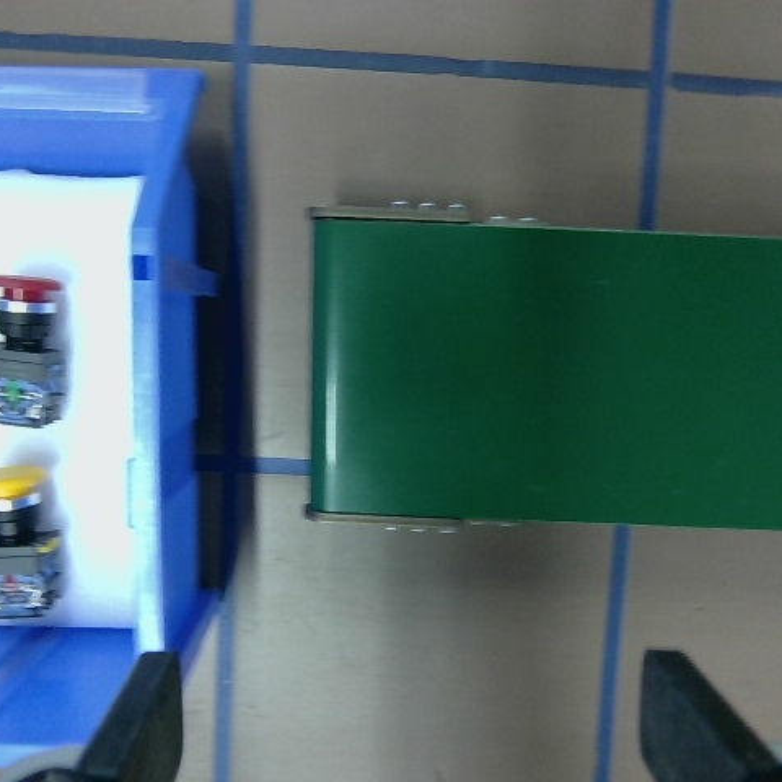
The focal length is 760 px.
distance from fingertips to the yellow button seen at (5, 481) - 0.32 m
